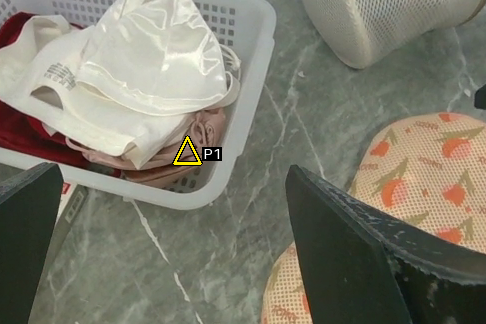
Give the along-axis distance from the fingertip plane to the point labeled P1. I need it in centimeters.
Around 16.9 cm to go.
